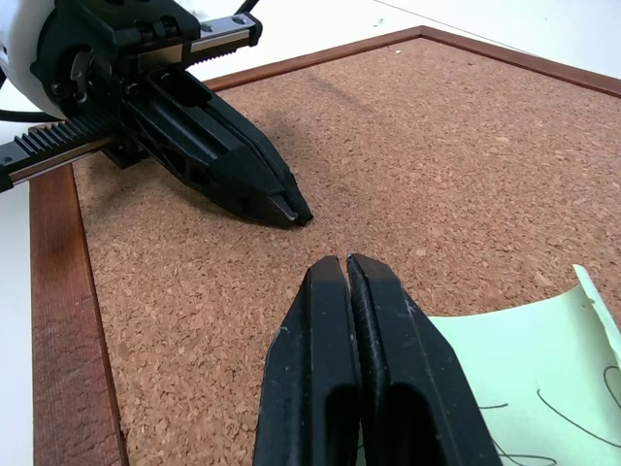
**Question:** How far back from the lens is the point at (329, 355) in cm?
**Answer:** I'd estimate 6.2 cm.

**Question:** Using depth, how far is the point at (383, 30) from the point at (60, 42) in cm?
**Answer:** About 30.4 cm.

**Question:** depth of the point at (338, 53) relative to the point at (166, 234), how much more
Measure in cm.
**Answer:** By about 13.2 cm.

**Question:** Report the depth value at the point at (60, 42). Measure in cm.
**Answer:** About 12.7 cm.

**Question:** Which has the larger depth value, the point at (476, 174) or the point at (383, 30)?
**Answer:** The point at (383, 30) is more distant.

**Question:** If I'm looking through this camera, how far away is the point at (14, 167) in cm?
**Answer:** I'd estimate 12.0 cm.

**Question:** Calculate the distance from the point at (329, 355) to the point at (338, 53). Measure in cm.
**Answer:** About 25.8 cm, straight-line.

